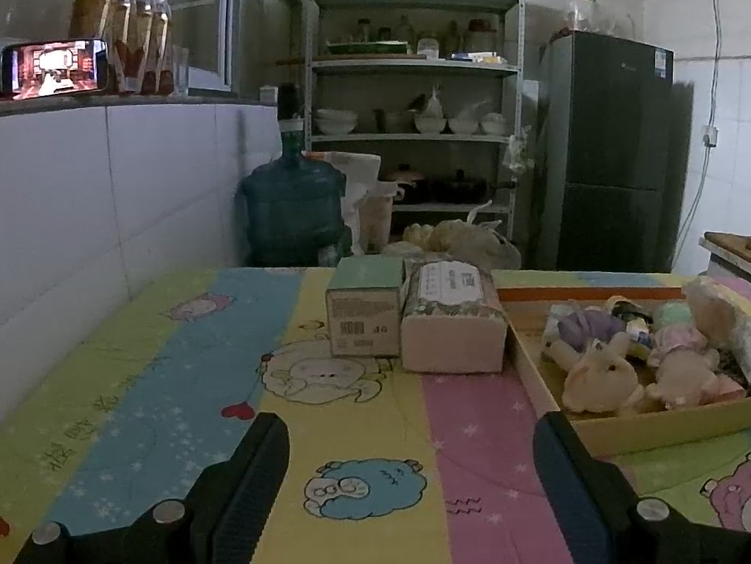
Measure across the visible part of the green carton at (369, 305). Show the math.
True size ≈ 6.5 cm
Edge pixels: (325, 304), (402, 306)
Size in the image = √((402 − 325)² + (306 − 304)²) = 77 px
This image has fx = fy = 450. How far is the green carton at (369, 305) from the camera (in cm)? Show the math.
Depth = focal length × true size / size in the image = 450 × 6.5 / 77 = 38.0 cm
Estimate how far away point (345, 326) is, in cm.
38.6
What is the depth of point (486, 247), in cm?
124.6
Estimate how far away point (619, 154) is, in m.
1.868
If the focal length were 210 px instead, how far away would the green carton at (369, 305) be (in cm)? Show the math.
Depth = focal length × true size / size in the image = 210 × 6.5 / 77 = 17.7 cm
